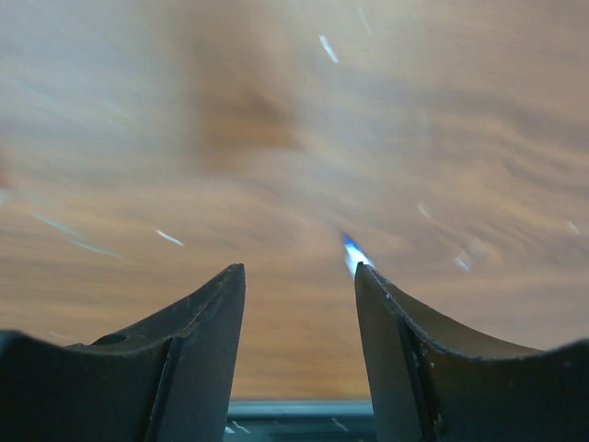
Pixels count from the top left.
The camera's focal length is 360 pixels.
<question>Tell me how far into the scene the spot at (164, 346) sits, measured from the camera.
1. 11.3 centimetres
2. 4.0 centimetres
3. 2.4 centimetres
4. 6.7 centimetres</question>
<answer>4. 6.7 centimetres</answer>
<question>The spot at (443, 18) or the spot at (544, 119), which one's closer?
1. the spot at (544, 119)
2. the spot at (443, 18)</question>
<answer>2. the spot at (443, 18)</answer>
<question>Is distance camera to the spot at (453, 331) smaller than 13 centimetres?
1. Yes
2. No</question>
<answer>1. Yes</answer>
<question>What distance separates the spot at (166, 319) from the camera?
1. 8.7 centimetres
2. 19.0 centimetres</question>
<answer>1. 8.7 centimetres</answer>
